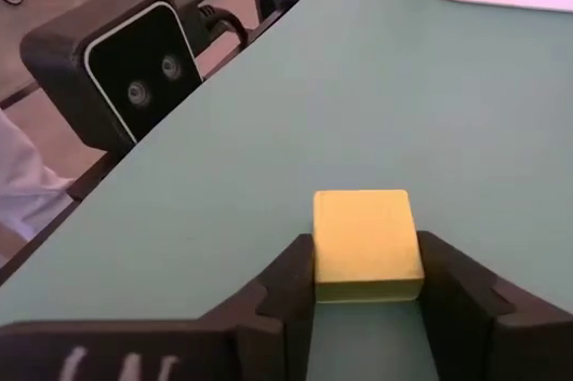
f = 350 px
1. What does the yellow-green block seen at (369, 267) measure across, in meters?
0.028 m
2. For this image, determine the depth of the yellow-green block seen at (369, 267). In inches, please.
3.7 in
